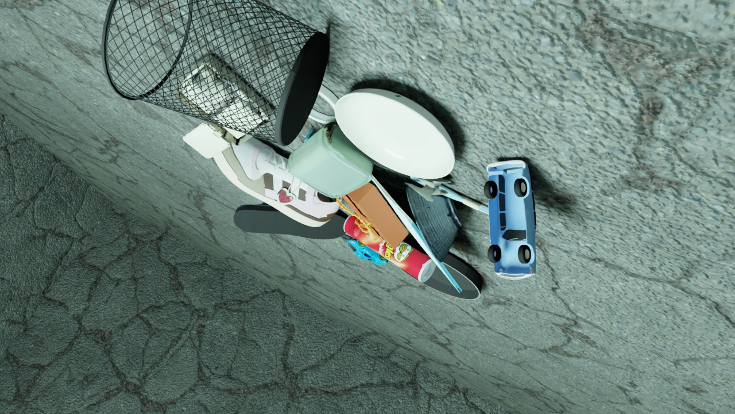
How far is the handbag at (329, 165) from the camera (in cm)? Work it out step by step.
Opposite edges: (307, 139), (356, 189)
True span ≈ 11.3 cm
Span in the image = √((356 − 307)² + (189 − 139)²) = 70 px
Focal length ≈ 530 px
Distance from the camera = focal length × true span ÷ span in the image = 530 × 11.3 ÷ 70 = 85.6 cm
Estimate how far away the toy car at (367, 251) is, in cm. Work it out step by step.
Opposite edges: (347, 240), (384, 265)
True span ≈ 10.2 cm
Span in the image = √((384 − 347)² + (265 − 240)²) = 45 px
Distance from the camera = focal length × true span ÷ span in the image = 530 × 10.2 ÷ 45 = 120.1 cm
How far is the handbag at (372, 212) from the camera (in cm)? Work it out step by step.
Opposite edges: (353, 191), (404, 239)
True span ≈ 13.7 cm
Span in the image = √((404 − 353)² + (239 − 191)²) = 70 px
Distance from the camera = focal length × true span ÷ span in the image = 530 × 13.7 ÷ 70 = 103.7 cm
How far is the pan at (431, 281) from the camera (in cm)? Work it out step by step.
Opposite edges: (347, 243), (480, 291)
True span ≈ 32.4 cm
Span in the image = √((480 − 347)² + (291 − 243)²) = 141 px
Distance from the camera = focal length × true span ÷ span in the image = 530 × 32.4 ÷ 141 = 121.8 cm
